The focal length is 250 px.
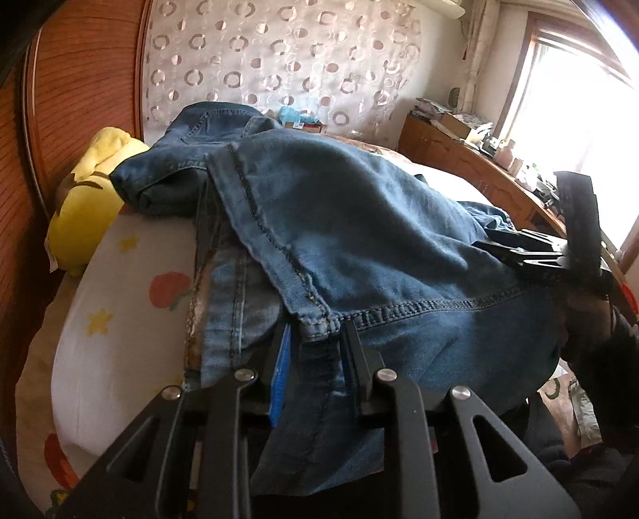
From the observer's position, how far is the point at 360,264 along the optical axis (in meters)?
0.141

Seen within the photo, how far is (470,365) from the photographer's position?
12.7cm

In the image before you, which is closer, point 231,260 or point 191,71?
point 231,260

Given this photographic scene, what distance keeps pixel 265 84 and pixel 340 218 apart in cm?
199.1

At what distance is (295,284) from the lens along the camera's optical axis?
12.0cm

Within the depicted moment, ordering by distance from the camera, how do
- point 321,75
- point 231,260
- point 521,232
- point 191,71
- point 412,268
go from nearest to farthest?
point 231,260, point 412,268, point 521,232, point 191,71, point 321,75

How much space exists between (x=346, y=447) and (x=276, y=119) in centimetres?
213.0

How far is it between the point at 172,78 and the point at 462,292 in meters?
2.186

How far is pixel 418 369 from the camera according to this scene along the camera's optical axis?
115 mm

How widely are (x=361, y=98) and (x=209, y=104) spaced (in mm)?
1906

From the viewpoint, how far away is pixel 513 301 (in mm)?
164

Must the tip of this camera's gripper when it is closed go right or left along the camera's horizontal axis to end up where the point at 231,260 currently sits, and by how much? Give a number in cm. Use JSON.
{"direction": "left", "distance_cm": 4.7}

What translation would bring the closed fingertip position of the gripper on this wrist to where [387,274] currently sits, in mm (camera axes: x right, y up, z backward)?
(42, 29, -12)

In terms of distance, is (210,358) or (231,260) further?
(231,260)

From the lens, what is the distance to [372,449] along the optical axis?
8.9 centimetres

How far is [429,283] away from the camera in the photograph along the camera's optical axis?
6.27 inches

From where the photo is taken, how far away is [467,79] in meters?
1.382

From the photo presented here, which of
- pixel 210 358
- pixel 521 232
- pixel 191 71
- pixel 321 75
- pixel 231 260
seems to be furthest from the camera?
pixel 321 75

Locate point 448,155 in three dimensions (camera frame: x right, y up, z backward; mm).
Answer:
(1002, 839, -1556)

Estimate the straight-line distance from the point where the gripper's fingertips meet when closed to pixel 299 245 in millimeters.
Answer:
47

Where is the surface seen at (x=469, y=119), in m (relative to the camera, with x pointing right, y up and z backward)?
(1.247, 1.200, -1.478)

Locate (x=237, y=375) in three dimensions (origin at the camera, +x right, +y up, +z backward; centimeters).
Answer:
(-2.7, -3.7, -7.3)

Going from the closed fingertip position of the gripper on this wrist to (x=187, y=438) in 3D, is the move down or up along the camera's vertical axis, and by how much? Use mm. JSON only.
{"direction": "down", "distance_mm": 17}

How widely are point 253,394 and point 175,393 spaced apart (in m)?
0.026

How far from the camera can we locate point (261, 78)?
146.9 centimetres

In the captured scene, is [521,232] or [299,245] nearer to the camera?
[299,245]

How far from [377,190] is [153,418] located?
0.164m
